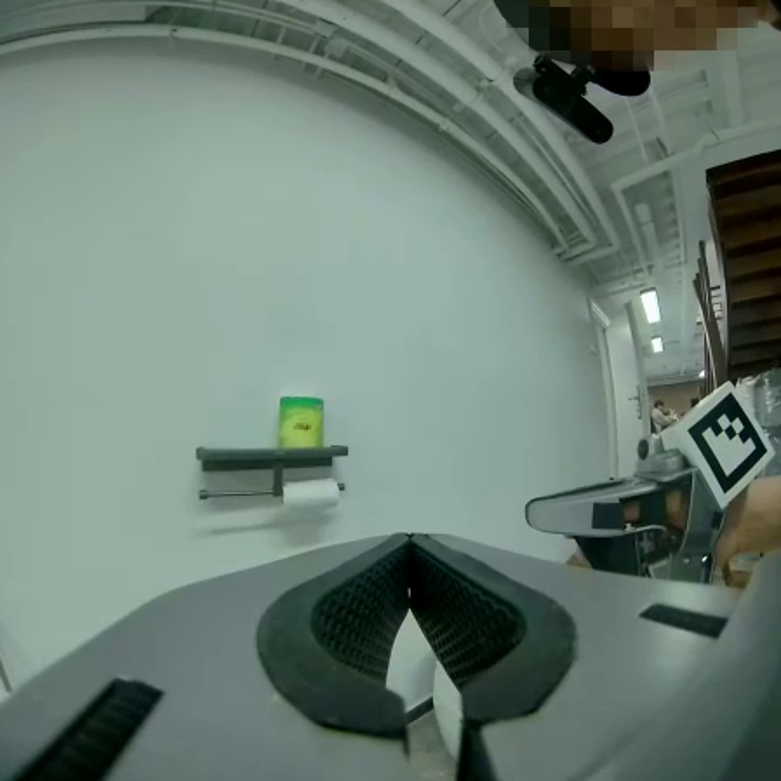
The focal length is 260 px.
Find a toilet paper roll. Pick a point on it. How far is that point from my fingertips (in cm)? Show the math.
Where the fingertips would meet: at (424, 525), depth ≈ 11.0 cm
Toilet paper roll: at (303, 494), depth ≈ 47.6 cm
Ahead = object depth − fingertip depth = 47.6 − 11.0 = 36.6 cm
Right of the fingertips ≈ -20.9 cm
Down from the fingertips ≈ 12.1 cm
Distance = √(ahead² + right² + down²) = √(36.6² + (-20.9)² + 12.1²) = 43.8 cm
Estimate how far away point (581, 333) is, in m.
2.01
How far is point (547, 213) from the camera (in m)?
1.45
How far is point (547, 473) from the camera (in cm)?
129.7
